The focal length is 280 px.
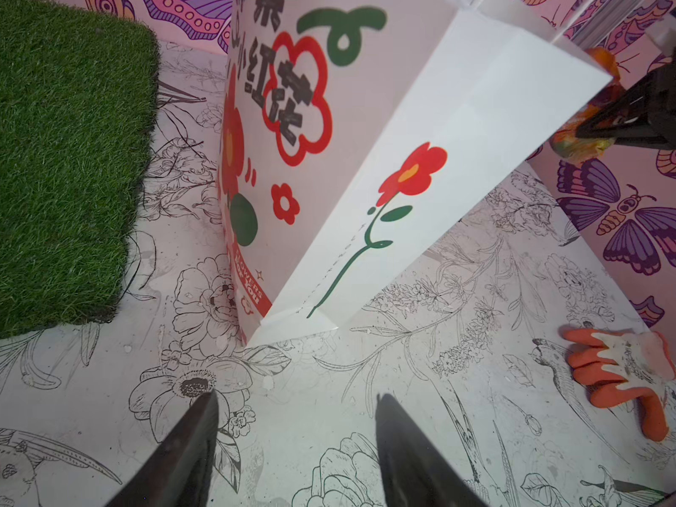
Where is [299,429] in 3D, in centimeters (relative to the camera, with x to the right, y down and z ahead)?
(-3.7, 15.1, 26.1)

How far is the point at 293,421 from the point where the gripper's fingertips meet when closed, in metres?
0.194

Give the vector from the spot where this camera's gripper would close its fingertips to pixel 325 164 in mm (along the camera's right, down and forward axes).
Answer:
(8, -85, 28)

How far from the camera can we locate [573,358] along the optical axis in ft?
1.515

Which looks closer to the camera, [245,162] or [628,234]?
[245,162]

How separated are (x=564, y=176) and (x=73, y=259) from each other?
0.984 m

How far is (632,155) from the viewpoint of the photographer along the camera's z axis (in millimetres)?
684

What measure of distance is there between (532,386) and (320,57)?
461 mm

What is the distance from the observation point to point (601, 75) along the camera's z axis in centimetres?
13.0

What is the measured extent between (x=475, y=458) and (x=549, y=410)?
14.7cm

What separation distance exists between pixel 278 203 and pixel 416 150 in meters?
0.075

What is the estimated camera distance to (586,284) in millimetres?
597

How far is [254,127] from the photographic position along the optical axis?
6.02 inches

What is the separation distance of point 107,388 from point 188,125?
32.3 centimetres

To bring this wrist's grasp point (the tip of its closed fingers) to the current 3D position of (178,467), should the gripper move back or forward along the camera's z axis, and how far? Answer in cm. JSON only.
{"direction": "back", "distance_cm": 3.7}

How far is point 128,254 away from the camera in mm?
262

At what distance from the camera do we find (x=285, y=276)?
17.6 centimetres

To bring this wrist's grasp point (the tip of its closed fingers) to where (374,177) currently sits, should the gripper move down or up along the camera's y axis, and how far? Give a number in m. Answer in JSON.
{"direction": "up", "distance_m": 0.079}

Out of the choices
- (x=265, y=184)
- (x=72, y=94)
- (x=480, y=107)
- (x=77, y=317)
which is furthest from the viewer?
(x=72, y=94)

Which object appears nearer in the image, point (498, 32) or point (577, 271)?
point (498, 32)

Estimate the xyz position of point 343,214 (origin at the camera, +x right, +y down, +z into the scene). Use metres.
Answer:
(0.001, -0.017, 0.136)

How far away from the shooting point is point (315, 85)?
0.113m

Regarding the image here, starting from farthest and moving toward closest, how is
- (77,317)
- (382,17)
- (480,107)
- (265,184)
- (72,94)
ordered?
(72,94)
(77,317)
(265,184)
(480,107)
(382,17)

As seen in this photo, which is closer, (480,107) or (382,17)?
(382,17)

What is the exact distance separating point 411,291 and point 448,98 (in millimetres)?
320

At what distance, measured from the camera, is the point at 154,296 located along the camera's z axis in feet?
0.836

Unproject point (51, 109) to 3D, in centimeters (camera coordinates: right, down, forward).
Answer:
(-33.9, -16.0, 28.8)
